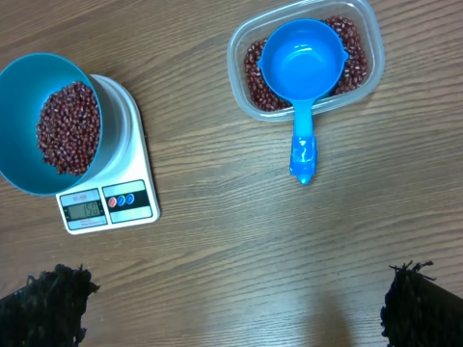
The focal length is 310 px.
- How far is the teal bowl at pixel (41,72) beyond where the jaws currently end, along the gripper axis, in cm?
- ~33.8 centimeters
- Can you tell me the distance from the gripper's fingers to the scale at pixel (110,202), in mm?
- ~395 millimeters
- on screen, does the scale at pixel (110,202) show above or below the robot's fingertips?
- Above
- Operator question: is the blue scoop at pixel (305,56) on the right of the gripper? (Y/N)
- Y
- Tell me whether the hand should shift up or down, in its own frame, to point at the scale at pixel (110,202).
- Down
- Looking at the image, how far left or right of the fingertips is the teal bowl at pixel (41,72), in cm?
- Left by 25.4 centimeters
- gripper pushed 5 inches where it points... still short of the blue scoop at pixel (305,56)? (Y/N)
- Y
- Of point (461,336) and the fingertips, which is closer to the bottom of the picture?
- Point (461,336)
